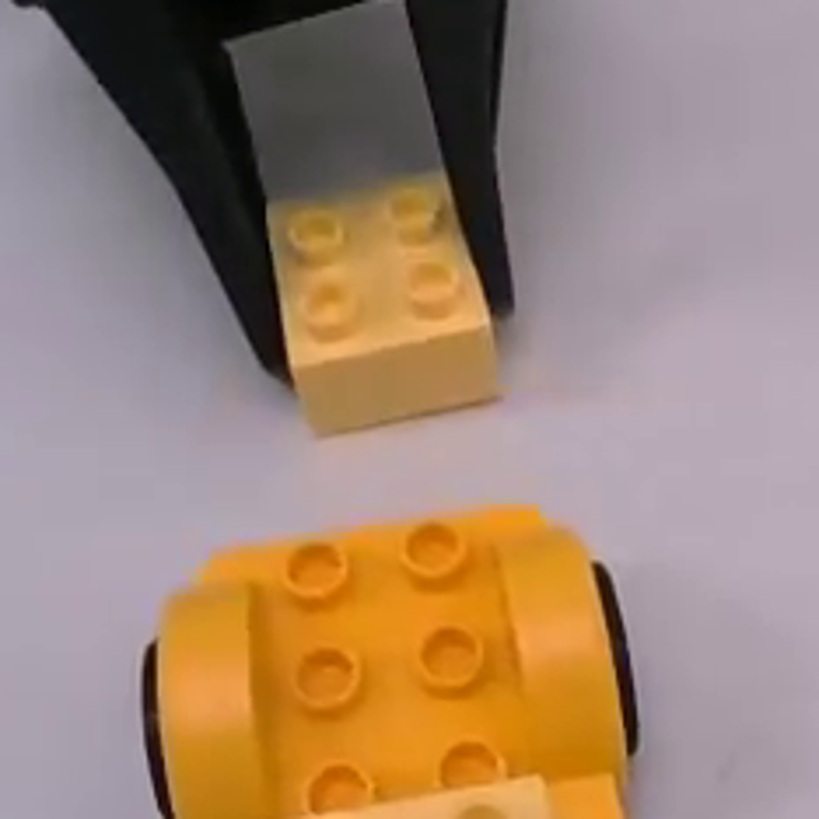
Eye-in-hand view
The yellow plastic block near <386, 320> has a width of 3.1 centimeters.
The yellow plastic block near <386, 320> is at a depth of 21.7 centimeters.
